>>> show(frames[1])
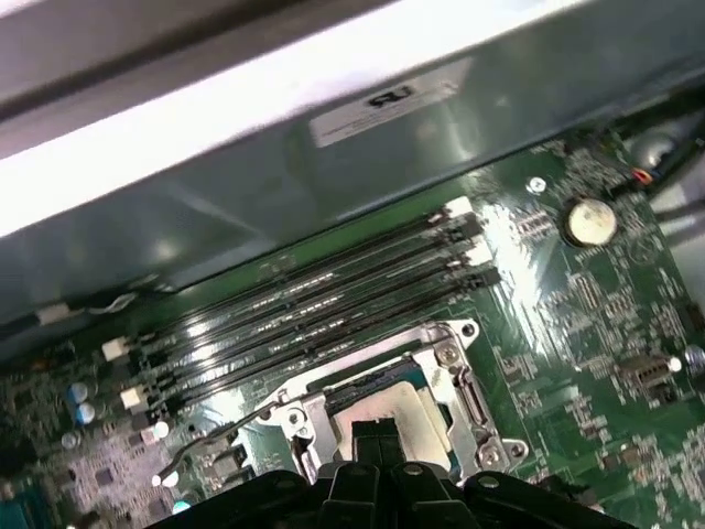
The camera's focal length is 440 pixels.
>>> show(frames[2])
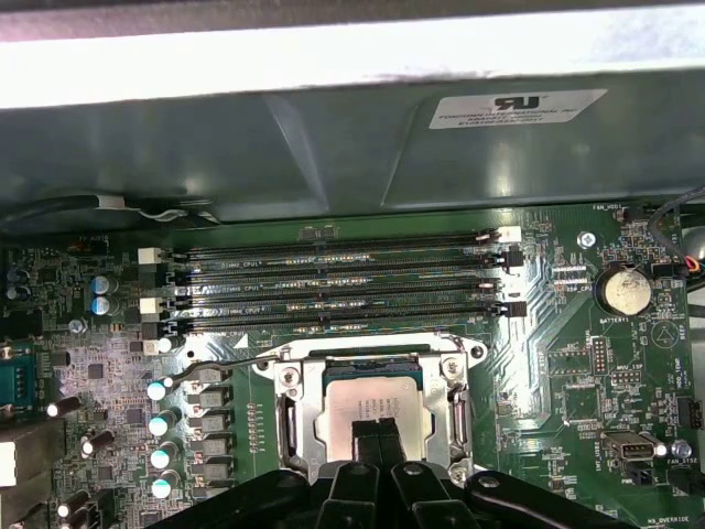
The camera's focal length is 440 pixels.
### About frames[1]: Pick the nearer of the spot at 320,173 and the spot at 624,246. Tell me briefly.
The spot at 320,173, by the look of it.

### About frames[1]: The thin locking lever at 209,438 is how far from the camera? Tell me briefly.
The camera is 18.2 cm from the thin locking lever at 209,438.

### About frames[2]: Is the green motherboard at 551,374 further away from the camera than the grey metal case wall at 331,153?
yes

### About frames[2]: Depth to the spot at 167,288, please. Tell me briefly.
Looks like 18.2 cm.

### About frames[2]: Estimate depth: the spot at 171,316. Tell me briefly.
It's roughly 18.2 cm from the lens.

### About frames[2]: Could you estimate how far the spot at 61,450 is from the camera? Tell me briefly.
19.0 cm from the camera.

